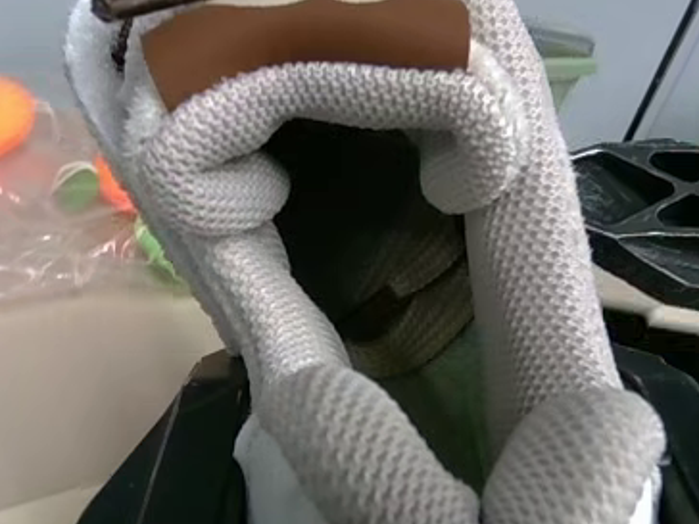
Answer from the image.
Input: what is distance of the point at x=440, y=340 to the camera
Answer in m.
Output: 0.085 m.
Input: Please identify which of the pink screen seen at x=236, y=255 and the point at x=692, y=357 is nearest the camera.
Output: This image doesn't seem to have a pink screen in it.
